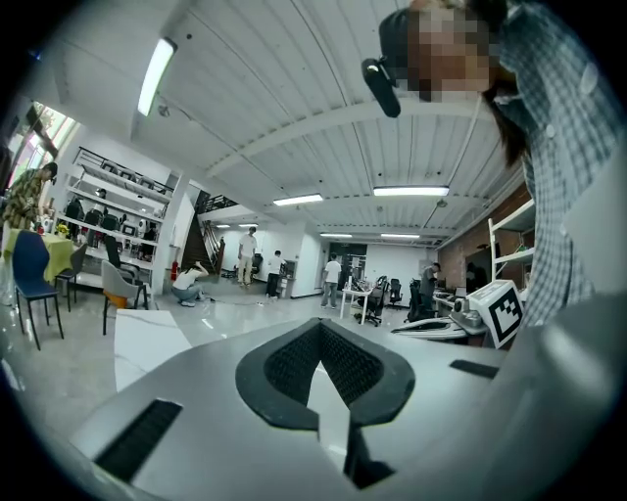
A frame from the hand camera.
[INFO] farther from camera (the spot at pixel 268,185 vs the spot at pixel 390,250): The spot at pixel 390,250
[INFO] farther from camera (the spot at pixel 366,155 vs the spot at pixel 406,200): The spot at pixel 406,200
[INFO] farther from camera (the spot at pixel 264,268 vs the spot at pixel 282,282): The spot at pixel 264,268
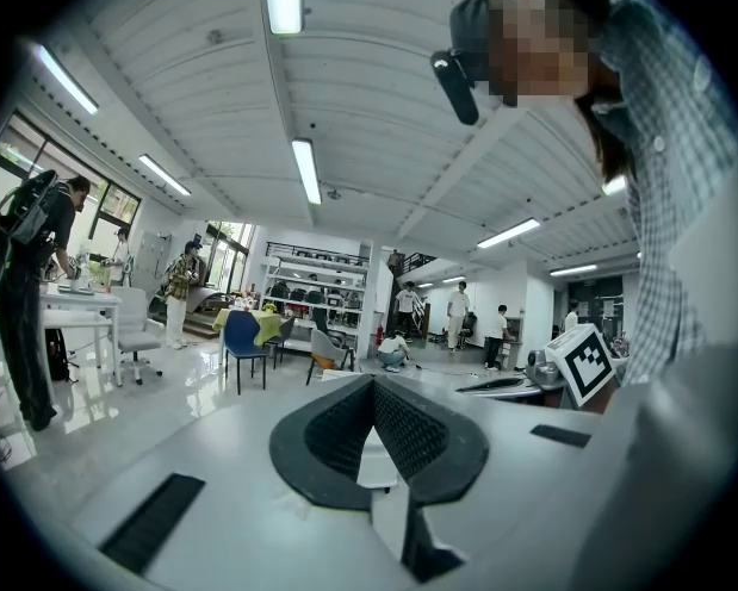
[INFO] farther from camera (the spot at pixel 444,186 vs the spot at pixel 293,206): The spot at pixel 293,206
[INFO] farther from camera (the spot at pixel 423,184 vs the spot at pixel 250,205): The spot at pixel 250,205
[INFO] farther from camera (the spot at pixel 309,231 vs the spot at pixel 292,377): The spot at pixel 309,231
